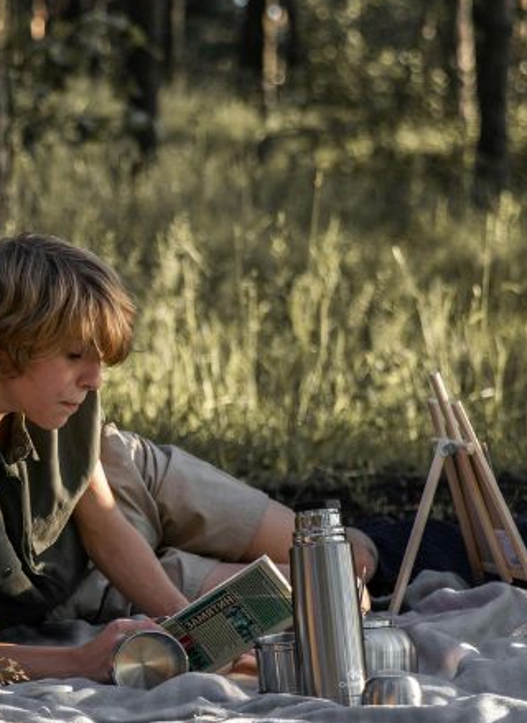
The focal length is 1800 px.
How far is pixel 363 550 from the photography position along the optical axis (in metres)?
4.63

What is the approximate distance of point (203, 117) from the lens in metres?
17.7

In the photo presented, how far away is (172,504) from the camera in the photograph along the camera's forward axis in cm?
446

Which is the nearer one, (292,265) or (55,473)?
(55,473)

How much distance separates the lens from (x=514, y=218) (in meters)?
10.4

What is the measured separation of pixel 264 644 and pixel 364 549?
3.73 feet

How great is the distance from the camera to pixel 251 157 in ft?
43.2

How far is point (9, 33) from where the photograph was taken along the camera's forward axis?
27.5 ft

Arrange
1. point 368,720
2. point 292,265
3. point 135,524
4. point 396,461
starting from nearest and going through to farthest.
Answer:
point 368,720 < point 135,524 < point 396,461 < point 292,265

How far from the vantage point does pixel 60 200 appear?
9.79 m

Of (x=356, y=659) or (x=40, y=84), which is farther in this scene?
(x=40, y=84)

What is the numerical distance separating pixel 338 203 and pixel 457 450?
7963mm

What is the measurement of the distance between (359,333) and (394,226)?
3416mm

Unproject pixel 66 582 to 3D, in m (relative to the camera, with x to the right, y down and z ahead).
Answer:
(-0.44, 0.50, 4.08)

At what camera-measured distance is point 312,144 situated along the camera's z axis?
14513 mm

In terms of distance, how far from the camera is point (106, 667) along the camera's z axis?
363 centimetres

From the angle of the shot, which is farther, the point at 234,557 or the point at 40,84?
the point at 40,84

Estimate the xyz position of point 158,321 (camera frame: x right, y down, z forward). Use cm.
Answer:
(-42, -16, 720)

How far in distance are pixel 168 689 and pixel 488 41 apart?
30.3ft

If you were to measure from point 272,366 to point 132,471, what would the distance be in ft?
8.33

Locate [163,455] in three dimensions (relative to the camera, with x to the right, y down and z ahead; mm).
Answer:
(-250, 236, 4533)

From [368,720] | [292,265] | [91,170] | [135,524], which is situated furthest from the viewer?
[91,170]

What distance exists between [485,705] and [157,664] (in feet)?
2.33
